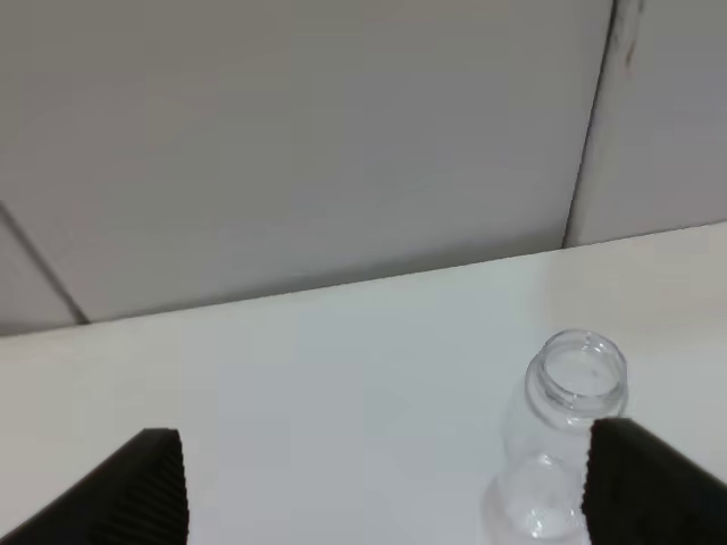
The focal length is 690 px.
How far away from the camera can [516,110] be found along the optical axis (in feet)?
1.645

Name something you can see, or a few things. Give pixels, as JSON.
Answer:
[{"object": "bottle", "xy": [563, 454]}]

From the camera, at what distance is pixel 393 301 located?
23.03 inches

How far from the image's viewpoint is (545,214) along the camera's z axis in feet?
1.934

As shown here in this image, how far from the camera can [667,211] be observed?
0.612 m

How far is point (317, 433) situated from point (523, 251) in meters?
0.252

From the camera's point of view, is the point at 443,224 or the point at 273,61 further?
the point at 443,224

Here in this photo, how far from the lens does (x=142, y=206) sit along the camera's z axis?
502 millimetres

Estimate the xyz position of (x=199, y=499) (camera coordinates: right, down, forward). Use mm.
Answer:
(-115, 150, 467)

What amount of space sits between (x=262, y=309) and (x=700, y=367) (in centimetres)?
34.7

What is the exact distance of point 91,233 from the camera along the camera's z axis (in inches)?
20.18

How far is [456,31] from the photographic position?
431 mm

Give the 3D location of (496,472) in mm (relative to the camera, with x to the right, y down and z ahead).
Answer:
(85, 133, 466)

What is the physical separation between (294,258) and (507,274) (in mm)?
183

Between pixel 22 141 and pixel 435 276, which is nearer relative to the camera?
pixel 22 141

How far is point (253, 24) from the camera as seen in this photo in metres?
0.400

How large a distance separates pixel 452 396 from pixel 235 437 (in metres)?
0.162
